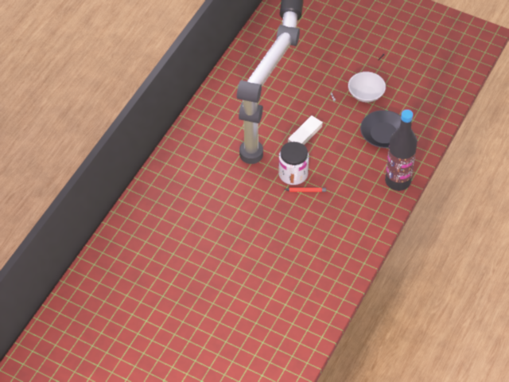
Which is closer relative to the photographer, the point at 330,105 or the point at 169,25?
the point at 330,105

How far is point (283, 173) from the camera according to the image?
12.479 feet

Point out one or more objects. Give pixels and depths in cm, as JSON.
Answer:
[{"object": "plate", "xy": [380, 127], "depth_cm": 395.1}, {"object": "jar", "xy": [293, 163], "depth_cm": 375.2}]

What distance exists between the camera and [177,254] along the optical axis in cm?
369.8

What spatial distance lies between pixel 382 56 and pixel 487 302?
3.240ft

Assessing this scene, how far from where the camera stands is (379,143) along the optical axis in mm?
3912

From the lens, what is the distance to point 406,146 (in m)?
3.662

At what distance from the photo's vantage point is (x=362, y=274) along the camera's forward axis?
365.5 cm

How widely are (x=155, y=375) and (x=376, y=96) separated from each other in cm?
112.6

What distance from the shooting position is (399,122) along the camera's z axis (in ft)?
12.959

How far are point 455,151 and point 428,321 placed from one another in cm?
74.1

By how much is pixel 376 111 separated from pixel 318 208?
38.5cm

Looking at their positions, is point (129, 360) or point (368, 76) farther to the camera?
point (368, 76)

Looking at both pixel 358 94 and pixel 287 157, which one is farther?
pixel 358 94

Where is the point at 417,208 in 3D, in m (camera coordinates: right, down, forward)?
(0.586, 0.064, 4.774)

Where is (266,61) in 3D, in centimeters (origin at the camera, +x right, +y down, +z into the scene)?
(3.2, -36.0, 371.4)

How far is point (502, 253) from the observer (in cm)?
466.1

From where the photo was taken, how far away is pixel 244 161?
3.874 m
